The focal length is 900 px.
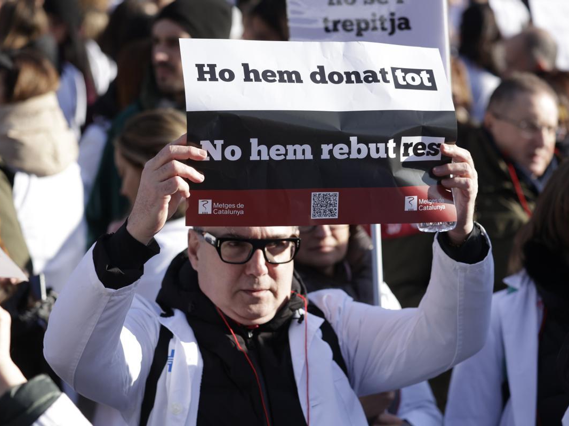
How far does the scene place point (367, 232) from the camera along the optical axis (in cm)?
437

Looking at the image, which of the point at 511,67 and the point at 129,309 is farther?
the point at 511,67

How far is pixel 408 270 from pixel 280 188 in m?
2.20

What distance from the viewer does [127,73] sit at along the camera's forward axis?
624cm

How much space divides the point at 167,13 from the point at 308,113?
352cm

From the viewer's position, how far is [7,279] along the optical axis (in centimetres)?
339

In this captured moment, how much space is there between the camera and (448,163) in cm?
264

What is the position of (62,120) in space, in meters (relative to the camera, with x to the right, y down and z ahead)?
(-1.27, -0.53, 5.16)

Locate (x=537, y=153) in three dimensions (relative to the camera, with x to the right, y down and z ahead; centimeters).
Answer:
(135, -32, 484)

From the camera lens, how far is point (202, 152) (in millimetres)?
2465

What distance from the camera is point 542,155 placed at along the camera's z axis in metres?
4.85

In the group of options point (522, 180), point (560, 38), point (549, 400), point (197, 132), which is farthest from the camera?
point (560, 38)

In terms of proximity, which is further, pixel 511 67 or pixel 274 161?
pixel 511 67

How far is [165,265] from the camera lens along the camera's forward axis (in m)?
3.67

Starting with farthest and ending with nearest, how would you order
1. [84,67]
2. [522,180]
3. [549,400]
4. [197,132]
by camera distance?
1. [84,67]
2. [522,180]
3. [549,400]
4. [197,132]

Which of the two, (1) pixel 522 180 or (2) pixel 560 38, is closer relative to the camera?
(1) pixel 522 180

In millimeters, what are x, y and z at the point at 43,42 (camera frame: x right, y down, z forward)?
(-1770, -1254, 6633)

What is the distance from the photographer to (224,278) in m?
2.88

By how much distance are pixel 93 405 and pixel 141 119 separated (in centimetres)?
146

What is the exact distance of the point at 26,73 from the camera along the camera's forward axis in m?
4.90

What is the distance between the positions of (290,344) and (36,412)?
111 centimetres

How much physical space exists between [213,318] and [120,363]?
0.36 meters

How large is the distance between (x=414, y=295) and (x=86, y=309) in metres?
2.46
